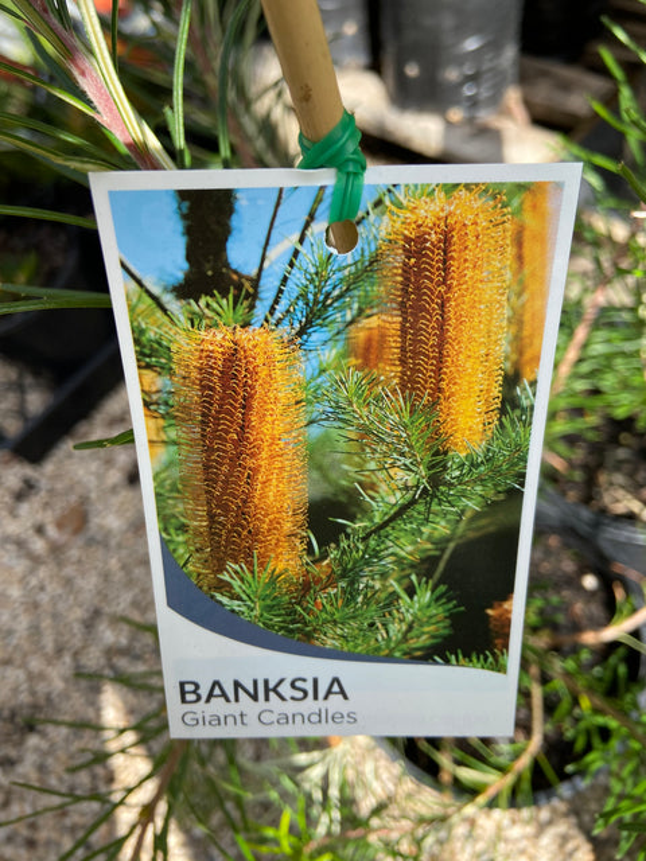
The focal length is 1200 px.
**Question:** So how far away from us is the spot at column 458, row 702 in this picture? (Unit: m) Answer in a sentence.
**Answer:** I'd say 0.304 meters.

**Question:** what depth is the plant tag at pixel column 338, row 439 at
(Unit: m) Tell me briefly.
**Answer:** Somewhere near 0.274 meters.

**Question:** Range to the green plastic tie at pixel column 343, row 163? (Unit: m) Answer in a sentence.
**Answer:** It's 0.243 meters away.

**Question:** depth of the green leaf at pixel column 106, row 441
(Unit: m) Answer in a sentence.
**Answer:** Its depth is about 0.275 meters.

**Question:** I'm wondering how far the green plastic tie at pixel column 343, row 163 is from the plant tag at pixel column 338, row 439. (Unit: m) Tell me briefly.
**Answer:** approx 0.064 meters

